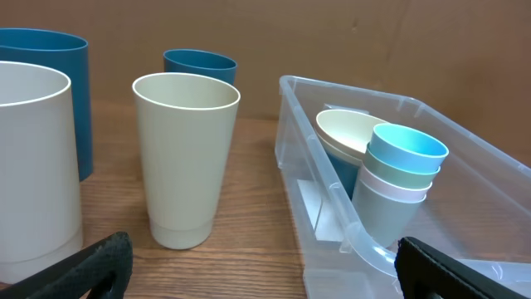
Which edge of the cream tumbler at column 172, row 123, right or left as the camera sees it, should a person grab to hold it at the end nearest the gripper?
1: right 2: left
1
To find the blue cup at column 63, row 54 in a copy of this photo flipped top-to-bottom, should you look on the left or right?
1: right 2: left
2
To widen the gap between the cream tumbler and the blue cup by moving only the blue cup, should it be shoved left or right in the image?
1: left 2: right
1
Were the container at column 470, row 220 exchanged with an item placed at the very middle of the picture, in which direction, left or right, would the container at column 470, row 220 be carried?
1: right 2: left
2
